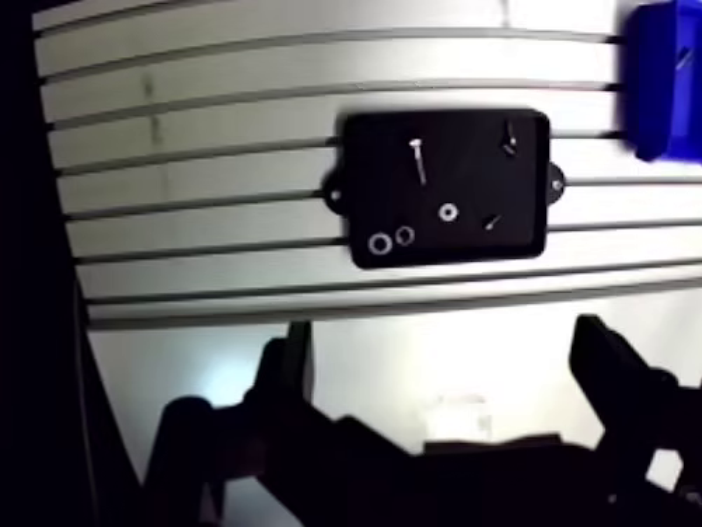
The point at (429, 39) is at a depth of 18.3 inches.
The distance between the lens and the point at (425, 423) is 24.2 inches.
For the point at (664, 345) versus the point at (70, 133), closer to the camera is the point at (70, 133).
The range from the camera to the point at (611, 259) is 21.8 inches.
